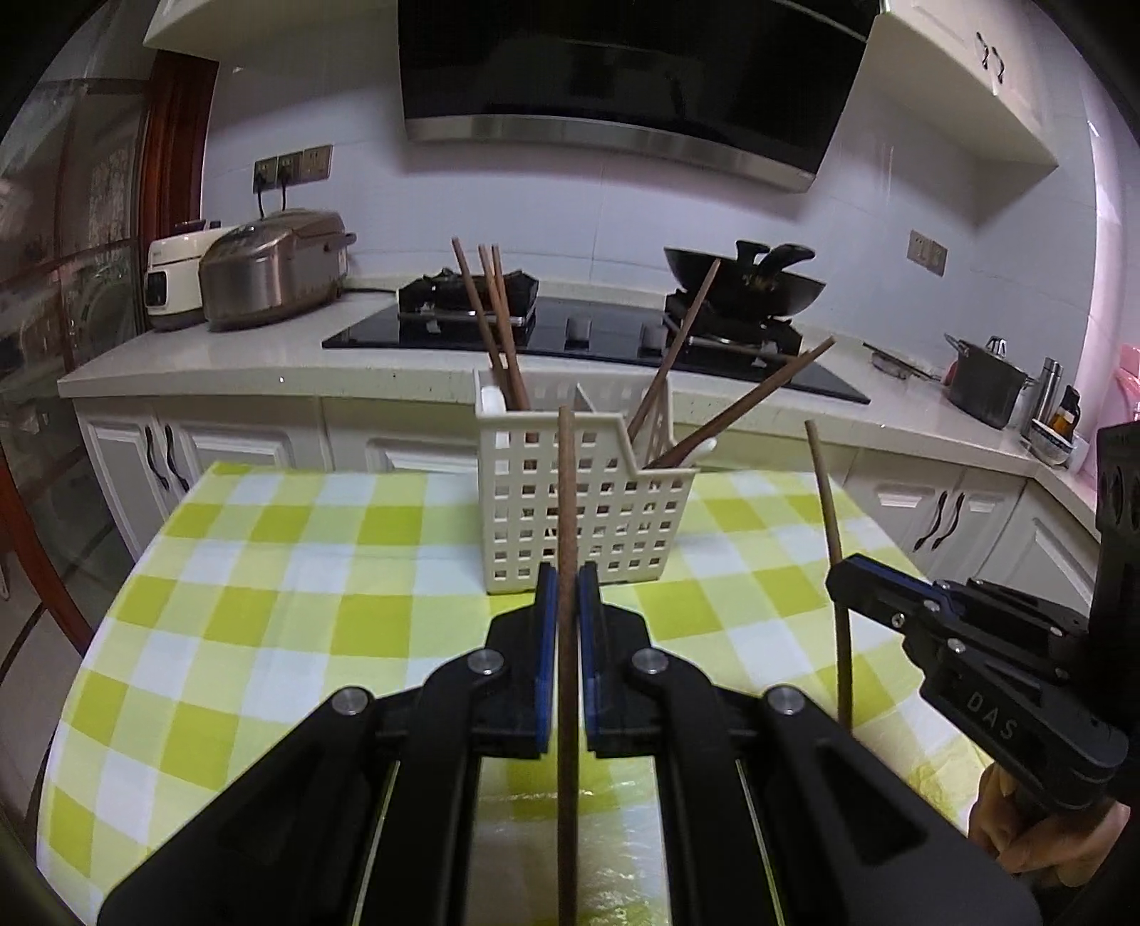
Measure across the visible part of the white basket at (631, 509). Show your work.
True span ≈ 14.1 cm
Edges: (479, 482), (695, 472)
Span in the image = √((695 - 479)² + (482 - 472)²) = 216 px
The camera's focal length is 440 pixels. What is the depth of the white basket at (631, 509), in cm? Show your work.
Depth = focal length · true span / span in the image = 440 · 14.1 / 216 = 28.7 cm
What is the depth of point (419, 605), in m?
0.297
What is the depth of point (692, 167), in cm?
80.8
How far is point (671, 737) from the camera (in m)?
0.060
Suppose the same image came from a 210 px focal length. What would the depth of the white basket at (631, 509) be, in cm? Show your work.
Depth = focal length · true span / span in the image = 210 · 14.1 / 216 = 13.7 cm
